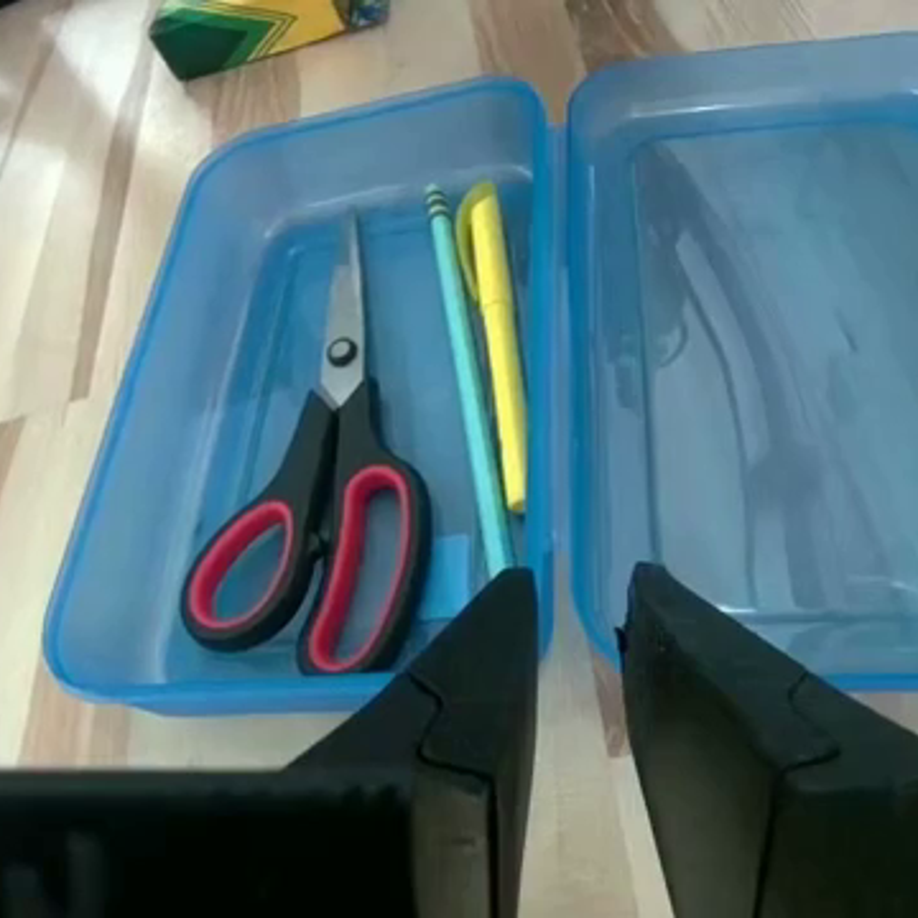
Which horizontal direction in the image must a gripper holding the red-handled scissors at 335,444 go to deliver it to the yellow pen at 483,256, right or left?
right

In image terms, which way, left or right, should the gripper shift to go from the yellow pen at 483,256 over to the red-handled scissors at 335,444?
left

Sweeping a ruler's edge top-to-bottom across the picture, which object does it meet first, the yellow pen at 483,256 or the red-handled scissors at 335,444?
the yellow pen

